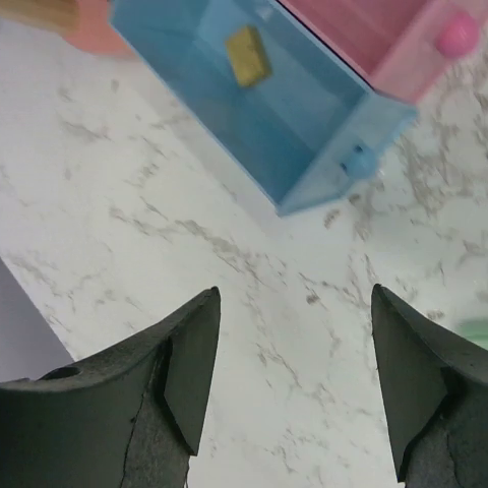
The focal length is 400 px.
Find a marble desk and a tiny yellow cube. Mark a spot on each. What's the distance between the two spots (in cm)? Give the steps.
Marble desk: at (171, 235), depth ≈ 34.3 cm
Tiny yellow cube: at (245, 55), depth ≈ 25.8 cm
Offset in the image plane ≈ 13.7 cm
Depth offset = 34.3 − 25.8 = 8.5 cm
Distance = √(offset in the image plane² + depth offset²) = √(13.7² + 8.5²) = 16.1 cm
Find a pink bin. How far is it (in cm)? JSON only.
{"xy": [375, 42], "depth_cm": 23.4}
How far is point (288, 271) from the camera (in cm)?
29.5
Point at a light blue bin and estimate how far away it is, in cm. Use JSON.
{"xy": [320, 162], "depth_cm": 18.4}
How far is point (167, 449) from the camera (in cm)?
9.0
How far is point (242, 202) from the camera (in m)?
0.302
